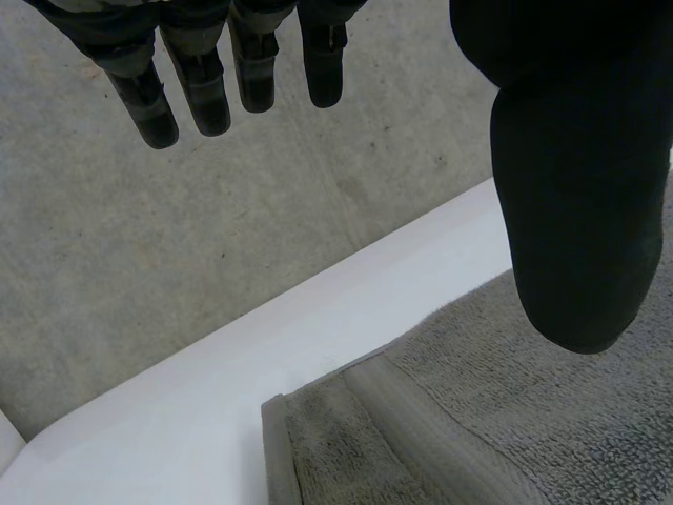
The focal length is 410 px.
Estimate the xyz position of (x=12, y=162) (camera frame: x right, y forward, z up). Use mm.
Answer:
(-435, 546, 125)

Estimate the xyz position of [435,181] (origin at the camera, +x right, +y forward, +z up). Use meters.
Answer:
(0.181, 0.758, 0.137)

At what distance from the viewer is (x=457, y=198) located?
0.756 m

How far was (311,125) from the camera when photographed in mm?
673

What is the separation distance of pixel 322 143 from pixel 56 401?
1.817ft

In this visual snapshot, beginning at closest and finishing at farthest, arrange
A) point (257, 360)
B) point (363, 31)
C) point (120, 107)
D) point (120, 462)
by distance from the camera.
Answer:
1. point (120, 462)
2. point (257, 360)
3. point (120, 107)
4. point (363, 31)

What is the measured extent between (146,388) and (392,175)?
1.671ft

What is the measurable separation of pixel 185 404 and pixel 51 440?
0.223 m

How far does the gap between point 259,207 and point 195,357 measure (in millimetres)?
245

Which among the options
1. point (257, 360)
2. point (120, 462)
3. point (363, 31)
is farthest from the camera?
point (363, 31)

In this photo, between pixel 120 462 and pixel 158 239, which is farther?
pixel 158 239

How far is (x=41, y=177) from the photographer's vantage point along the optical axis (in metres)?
0.558

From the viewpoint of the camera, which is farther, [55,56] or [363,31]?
[363,31]

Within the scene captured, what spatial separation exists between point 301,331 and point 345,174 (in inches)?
12.04

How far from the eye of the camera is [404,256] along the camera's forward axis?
594 mm

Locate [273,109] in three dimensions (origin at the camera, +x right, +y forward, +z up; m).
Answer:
(-0.100, 0.650, 0.231)

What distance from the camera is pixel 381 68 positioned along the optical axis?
704 millimetres

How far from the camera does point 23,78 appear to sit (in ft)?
1.782

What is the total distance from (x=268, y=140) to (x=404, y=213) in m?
0.267

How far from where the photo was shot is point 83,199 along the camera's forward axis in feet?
1.890

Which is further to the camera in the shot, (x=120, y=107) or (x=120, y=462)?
(x=120, y=107)

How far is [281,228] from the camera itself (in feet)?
2.203

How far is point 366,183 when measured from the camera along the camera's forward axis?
2.341 feet
